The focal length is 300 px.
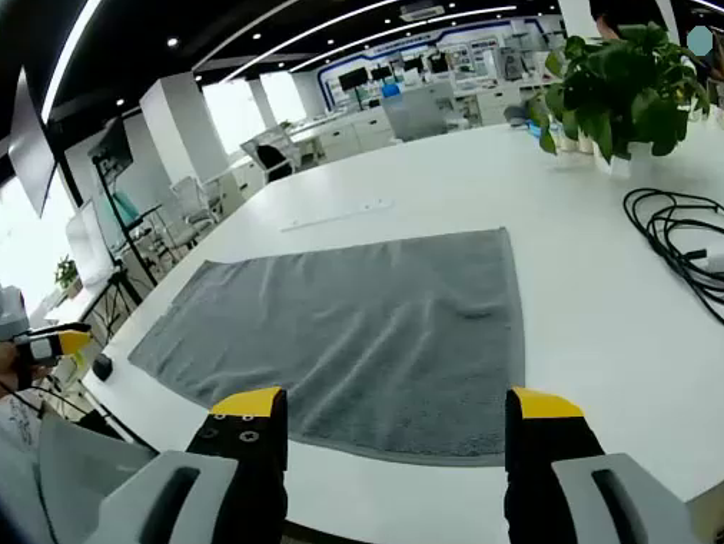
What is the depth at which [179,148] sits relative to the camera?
364.9 cm

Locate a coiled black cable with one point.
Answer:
[696,246]

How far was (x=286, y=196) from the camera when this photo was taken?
101.6cm

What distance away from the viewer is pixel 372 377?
0.972 ft

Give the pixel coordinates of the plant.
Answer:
(624, 88)

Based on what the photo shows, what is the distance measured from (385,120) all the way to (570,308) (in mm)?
2725

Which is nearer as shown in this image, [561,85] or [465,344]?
[465,344]

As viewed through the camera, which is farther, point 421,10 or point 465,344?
point 421,10

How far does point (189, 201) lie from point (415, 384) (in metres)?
3.668

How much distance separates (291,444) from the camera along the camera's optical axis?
0.257 m

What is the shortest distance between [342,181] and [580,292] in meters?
0.781

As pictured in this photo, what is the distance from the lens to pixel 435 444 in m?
0.215

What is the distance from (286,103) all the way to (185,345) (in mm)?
6637

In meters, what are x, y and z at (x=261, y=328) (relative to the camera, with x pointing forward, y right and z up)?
(0.431, -0.152, -0.085)

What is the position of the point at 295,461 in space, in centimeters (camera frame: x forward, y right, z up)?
(24.0, -6.6, -17.9)

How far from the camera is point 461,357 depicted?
0.276 meters

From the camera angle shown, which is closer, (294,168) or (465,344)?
(465,344)

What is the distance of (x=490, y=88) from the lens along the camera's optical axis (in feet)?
7.095

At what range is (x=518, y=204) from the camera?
0.460 m
